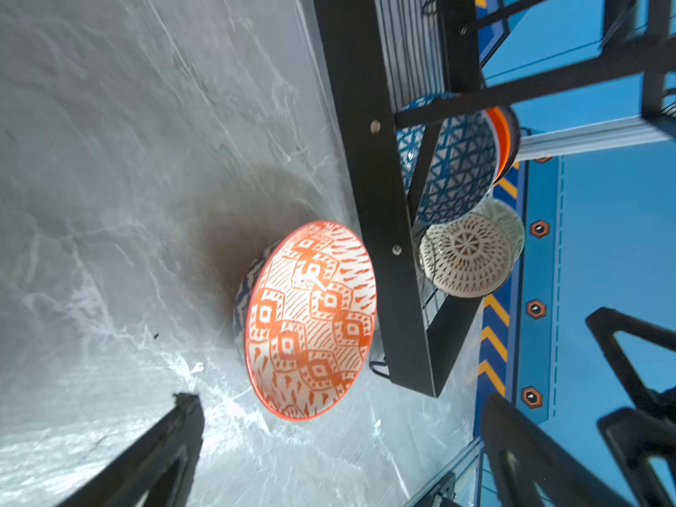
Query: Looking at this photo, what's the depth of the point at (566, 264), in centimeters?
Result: 68.6 centimeters
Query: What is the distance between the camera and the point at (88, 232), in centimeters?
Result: 13.9 centimeters
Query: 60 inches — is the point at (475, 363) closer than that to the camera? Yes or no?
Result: yes
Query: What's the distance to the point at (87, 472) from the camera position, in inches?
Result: 5.6 inches
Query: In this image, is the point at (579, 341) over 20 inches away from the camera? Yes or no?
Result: yes
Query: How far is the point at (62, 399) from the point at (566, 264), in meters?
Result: 0.884 meters
